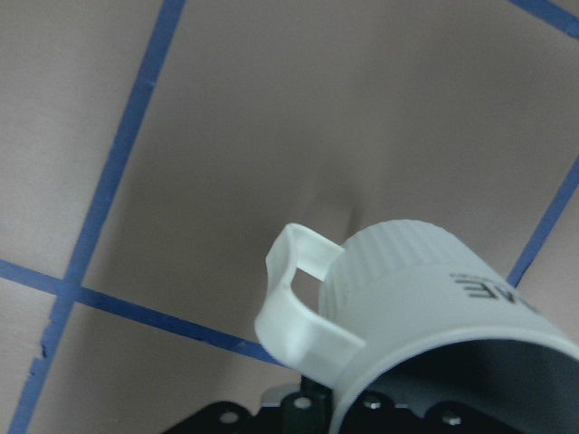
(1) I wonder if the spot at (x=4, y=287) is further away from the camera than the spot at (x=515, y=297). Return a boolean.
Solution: true
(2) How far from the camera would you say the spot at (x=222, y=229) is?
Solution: 0.229 m.
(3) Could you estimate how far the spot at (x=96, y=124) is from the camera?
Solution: About 0.209 m.
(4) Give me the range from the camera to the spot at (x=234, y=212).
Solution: The depth is 0.228 m.
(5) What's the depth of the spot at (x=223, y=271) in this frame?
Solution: Maybe 0.235 m.
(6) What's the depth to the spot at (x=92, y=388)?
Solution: Around 0.244 m.
